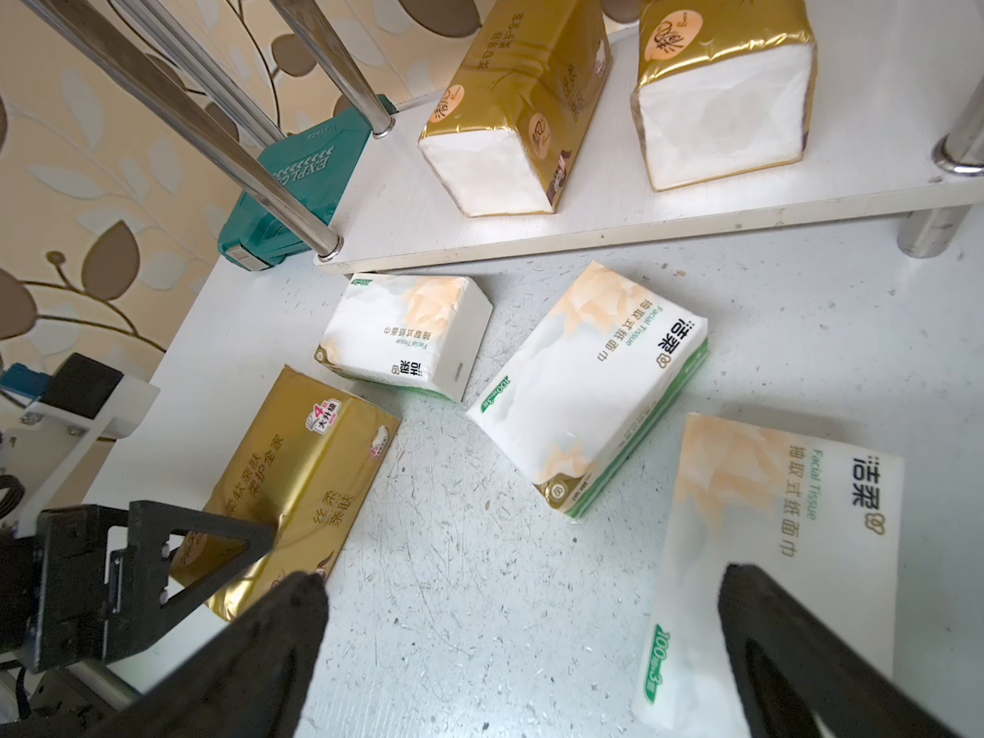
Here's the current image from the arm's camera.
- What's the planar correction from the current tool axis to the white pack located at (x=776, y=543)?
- 11.5 cm right, 6.1 cm down
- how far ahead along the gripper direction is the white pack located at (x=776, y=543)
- 6.8 cm
